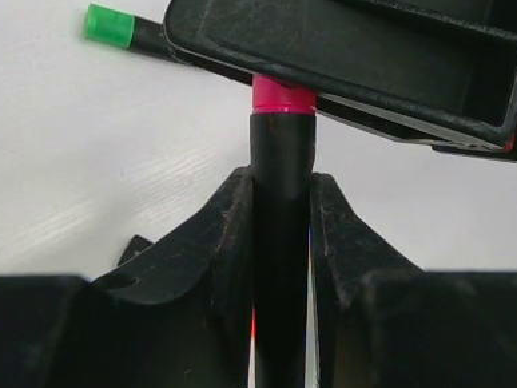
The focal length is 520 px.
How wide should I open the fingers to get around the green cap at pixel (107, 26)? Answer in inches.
About 1.3 in, judging by the image.
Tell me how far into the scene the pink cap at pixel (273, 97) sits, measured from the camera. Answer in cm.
Maybe 12.9 cm.
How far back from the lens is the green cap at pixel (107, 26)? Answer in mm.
The camera is 377 mm from the green cap at pixel (107, 26).
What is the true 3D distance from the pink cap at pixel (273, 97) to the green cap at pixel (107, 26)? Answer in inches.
Roughly 11.4 in in a straight line.
